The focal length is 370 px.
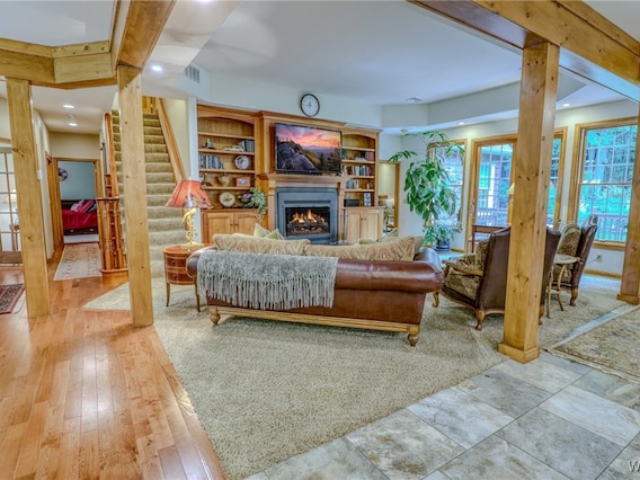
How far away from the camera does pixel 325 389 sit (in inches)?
94.4

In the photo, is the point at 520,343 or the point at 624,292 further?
the point at 624,292

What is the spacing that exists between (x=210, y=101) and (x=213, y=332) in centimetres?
386

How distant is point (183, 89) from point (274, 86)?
66.4 inches

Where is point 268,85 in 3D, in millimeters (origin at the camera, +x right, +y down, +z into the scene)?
(-832, -2540, 6175)

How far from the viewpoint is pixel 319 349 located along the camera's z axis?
298 centimetres

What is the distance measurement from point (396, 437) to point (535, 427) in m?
0.78

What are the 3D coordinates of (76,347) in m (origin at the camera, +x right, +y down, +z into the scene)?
(-1.95, 0.86, 3.08)

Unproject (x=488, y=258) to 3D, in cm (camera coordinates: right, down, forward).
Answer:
(147, 16, 321)

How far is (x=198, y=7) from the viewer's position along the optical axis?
2566 mm

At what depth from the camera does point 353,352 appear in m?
2.94

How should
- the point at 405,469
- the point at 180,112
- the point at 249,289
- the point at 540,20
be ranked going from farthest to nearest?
the point at 180,112 > the point at 249,289 > the point at 540,20 > the point at 405,469

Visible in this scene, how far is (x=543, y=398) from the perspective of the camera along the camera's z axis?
2.26 meters

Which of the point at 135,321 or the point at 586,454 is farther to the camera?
the point at 135,321

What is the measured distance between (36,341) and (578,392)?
13.4 ft

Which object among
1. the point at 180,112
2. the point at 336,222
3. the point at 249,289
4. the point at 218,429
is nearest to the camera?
the point at 218,429

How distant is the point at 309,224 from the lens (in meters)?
7.17

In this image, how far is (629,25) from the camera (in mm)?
3012

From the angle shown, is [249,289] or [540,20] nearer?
[540,20]

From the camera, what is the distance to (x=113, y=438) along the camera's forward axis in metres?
1.96

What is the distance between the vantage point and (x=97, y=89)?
202 inches

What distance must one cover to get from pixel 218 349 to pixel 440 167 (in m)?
5.96

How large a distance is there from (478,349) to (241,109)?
16.8 ft
